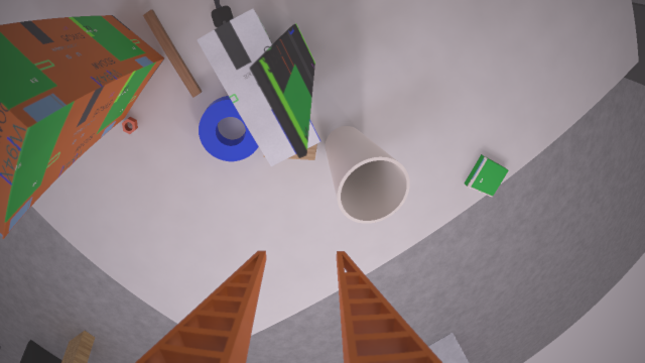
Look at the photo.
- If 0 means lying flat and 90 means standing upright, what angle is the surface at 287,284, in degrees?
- 0°
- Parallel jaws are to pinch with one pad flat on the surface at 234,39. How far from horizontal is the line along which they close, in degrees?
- 90°
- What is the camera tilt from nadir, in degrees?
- 31°
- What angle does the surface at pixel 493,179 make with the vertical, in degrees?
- 90°
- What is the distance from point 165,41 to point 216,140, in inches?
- 5 inches
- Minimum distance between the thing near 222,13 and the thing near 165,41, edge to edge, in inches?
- 2 inches
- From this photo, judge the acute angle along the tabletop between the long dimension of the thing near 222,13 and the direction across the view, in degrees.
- 76°
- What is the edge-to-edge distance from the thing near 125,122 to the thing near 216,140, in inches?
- 3 inches
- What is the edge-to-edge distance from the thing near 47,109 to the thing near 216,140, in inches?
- 3 inches
